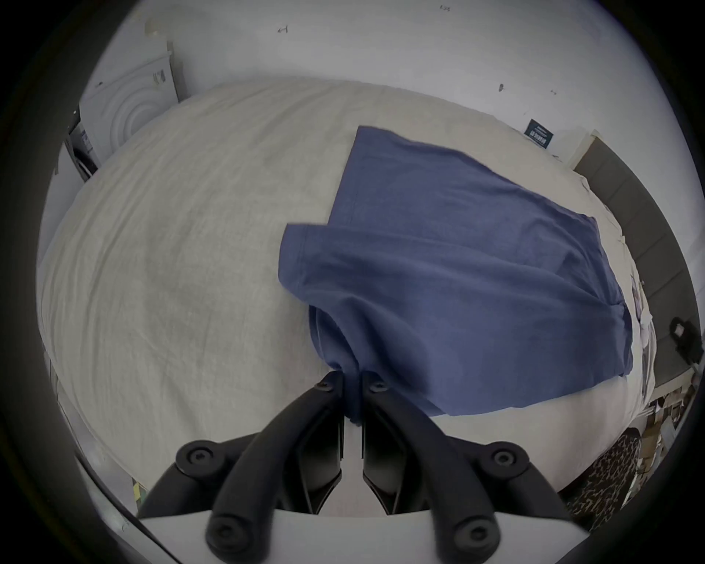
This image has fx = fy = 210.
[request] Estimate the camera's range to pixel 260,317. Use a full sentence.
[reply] In camera coordinates, pixel 260,317 has a depth of 13.7 cm.
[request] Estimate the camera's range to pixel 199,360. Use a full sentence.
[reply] In camera coordinates, pixel 199,360 has a depth of 11.6 cm.
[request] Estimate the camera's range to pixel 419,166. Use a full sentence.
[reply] In camera coordinates, pixel 419,166 has a depth of 23.4 cm.
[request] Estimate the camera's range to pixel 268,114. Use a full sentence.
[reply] In camera coordinates, pixel 268,114 has a depth of 28.9 cm.
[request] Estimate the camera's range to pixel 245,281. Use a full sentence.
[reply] In camera coordinates, pixel 245,281 has a depth of 14.7 cm.
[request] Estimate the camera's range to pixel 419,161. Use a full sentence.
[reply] In camera coordinates, pixel 419,161 has a depth of 23.8 cm.
